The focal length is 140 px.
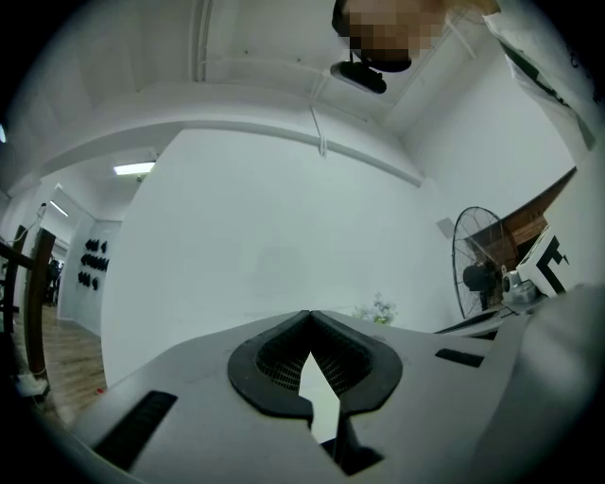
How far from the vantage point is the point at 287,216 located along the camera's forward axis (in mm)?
620

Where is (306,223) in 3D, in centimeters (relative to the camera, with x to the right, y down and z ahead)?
(0.9, -7.7, 63.7)

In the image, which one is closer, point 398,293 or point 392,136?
point 398,293

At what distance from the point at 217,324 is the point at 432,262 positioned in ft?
4.38

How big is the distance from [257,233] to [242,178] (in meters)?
0.31

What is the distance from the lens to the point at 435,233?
40.72 inches

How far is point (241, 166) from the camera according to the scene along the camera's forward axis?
65.5 cm

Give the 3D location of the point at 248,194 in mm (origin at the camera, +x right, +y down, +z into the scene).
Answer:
(-255, -210, 604)

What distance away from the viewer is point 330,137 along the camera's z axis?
0.94 m

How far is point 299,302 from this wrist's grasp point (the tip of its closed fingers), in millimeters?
421

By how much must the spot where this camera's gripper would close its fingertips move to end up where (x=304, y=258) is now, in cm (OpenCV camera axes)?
(-0.7, 1.9, 45.9)

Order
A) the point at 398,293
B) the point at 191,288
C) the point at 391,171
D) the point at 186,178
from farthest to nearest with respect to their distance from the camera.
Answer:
the point at 391,171 > the point at 398,293 > the point at 186,178 > the point at 191,288

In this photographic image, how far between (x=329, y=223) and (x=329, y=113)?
4.429ft

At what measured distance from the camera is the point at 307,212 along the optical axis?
26.14 inches

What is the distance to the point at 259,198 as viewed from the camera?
2.008ft

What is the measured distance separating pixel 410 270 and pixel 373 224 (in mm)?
368

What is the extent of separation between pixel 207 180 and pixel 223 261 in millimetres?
410

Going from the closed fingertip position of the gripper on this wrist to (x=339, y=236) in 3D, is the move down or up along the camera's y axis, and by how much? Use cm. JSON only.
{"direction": "up", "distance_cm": 7.1}

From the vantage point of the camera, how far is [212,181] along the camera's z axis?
57.3cm

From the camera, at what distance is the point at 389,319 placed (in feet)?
1.37

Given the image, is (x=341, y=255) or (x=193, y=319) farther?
(x=341, y=255)

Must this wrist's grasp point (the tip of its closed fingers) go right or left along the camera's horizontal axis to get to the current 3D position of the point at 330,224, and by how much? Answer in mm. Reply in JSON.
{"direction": "right", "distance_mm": 116}

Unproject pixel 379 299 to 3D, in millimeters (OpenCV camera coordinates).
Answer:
(288, 226, 490)

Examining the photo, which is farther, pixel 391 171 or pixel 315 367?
pixel 391 171

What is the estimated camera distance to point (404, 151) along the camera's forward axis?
4.818ft

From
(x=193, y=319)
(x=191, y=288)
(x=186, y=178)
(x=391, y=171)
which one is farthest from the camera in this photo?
(x=391, y=171)

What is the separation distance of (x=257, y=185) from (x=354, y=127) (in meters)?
1.32
